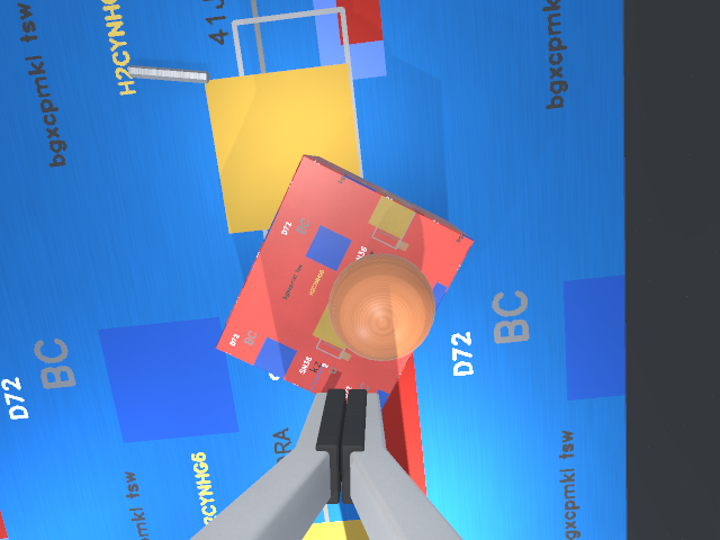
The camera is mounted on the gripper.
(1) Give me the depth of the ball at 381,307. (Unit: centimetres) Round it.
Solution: 24 centimetres from the camera.
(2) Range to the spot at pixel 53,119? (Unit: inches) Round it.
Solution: The camera is 15 inches from the spot at pixel 53,119.
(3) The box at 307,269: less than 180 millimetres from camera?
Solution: No.
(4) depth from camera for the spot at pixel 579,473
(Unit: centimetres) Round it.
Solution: Around 43 centimetres.
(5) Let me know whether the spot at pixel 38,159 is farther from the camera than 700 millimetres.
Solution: No.
